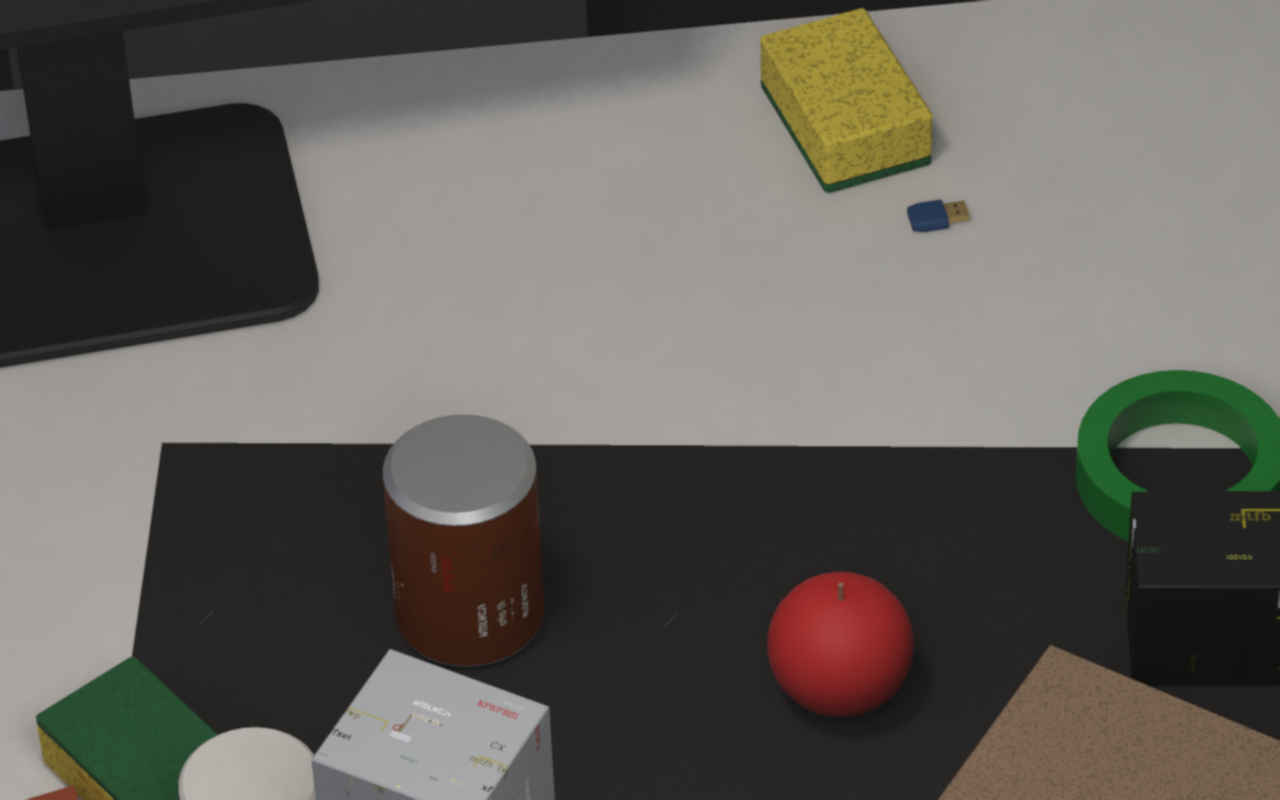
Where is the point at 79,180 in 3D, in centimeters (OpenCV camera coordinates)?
(-29.9, -11.7, 263.3)

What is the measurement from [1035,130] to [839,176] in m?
0.12

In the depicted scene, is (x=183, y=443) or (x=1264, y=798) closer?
(x=1264, y=798)

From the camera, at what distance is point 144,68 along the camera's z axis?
373.3 centimetres

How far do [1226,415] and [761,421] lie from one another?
9.39 inches

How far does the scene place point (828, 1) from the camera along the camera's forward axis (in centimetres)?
401.4

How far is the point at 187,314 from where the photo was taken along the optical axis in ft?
8.55

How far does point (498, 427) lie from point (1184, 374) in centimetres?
37.4

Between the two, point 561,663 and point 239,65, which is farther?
point 239,65

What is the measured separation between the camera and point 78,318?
2605mm

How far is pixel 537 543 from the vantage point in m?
2.41

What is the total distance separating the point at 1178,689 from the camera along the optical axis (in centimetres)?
241.5

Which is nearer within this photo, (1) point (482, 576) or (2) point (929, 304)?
(1) point (482, 576)

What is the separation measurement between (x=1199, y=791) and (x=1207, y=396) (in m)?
0.29

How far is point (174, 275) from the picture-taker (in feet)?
8.62

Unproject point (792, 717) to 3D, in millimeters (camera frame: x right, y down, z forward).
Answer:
(74, 155, 2408)

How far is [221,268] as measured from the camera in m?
2.63

